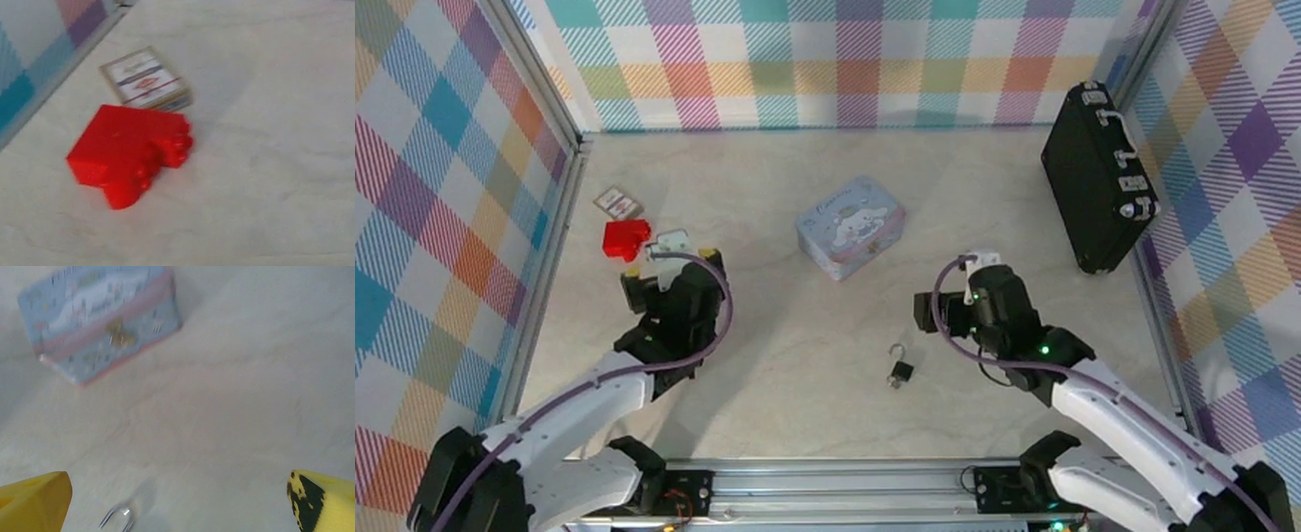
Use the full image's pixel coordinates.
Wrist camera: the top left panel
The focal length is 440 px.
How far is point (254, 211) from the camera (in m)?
0.314
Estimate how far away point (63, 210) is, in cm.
33.6
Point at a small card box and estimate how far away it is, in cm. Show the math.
Position in the image: (148, 77)
Edges: (120, 101), (169, 69)
Size in the image = √((169 − 120)² + (101 − 69)²) = 59 px
Actual size ≈ 5.7 cm
Depth = focal length × actual size / size in the image = 440 × 5.7 / 59 = 42.5 cm
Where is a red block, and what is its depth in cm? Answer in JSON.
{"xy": [126, 154], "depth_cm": 32.5}
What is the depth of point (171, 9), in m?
0.532
